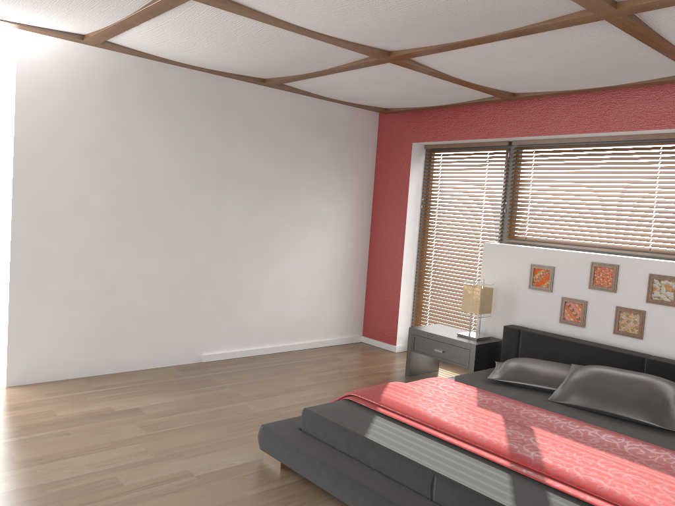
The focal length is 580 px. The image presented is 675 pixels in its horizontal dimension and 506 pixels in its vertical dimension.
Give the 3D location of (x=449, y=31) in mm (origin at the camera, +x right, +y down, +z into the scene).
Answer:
(574, -1139, 3002)

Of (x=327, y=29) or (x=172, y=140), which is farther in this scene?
(x=172, y=140)

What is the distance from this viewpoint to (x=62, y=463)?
9.77 ft

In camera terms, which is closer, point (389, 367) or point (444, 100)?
point (444, 100)

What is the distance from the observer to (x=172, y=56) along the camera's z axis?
4021 mm

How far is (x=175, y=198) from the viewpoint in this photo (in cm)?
473

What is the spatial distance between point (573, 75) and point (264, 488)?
2997 mm

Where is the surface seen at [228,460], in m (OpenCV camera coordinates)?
(-0.59, 1.12, 3.15)

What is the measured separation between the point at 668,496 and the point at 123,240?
3.82 meters

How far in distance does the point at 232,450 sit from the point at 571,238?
311cm

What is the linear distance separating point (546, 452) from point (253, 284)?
322 cm

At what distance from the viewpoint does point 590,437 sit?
294 centimetres

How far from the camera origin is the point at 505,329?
4.63 metres

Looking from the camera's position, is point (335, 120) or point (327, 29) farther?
point (335, 120)

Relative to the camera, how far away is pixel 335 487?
2715mm

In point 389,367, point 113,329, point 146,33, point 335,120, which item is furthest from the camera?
point 335,120

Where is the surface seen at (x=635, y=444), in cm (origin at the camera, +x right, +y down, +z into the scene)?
(145, 93, 285)

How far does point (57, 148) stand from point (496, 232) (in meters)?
3.61

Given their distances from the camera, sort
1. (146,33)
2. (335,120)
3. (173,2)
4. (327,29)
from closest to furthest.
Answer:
(173,2) → (327,29) → (146,33) → (335,120)

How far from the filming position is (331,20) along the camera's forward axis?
2943 millimetres

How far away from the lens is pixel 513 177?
5.10 m

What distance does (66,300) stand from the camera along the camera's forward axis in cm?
426

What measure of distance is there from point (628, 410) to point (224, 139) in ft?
11.8
